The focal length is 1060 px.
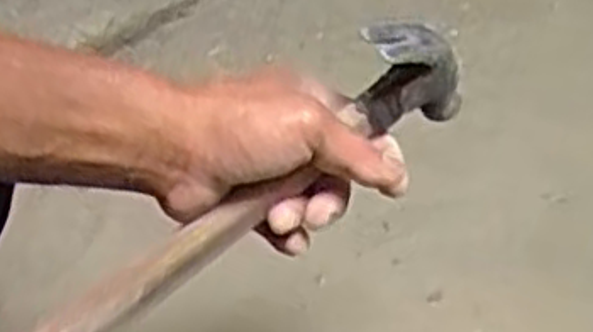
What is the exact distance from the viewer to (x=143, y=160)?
0.531 m

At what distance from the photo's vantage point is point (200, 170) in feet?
1.743

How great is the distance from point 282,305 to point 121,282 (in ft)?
1.104

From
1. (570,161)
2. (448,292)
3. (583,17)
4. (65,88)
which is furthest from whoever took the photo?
(583,17)

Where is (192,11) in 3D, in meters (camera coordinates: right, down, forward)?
(-0.120, -0.178, 1.214)

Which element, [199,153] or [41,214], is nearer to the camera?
[199,153]

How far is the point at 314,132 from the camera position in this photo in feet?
1.741

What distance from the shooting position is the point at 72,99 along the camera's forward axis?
0.515 metres

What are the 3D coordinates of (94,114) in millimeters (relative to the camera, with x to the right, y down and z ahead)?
(-100, -25, 517)

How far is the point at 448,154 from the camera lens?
1.023 meters

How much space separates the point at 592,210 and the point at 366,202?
19.8 cm

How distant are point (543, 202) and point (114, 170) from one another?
0.525m

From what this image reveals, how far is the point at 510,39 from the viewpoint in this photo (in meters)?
1.165

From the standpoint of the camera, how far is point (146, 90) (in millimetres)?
523

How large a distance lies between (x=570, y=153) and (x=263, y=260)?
12.43 inches

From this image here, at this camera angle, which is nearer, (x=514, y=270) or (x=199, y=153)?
(x=199, y=153)

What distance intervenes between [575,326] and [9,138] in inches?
20.45

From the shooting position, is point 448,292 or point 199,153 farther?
point 448,292

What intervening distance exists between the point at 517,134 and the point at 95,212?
0.415 m

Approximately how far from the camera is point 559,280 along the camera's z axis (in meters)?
0.899

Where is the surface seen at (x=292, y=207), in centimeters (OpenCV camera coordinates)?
(-0.2, 2.2, 56.4)

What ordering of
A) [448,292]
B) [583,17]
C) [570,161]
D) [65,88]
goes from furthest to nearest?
1. [583,17]
2. [570,161]
3. [448,292]
4. [65,88]

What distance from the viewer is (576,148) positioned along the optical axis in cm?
102.2
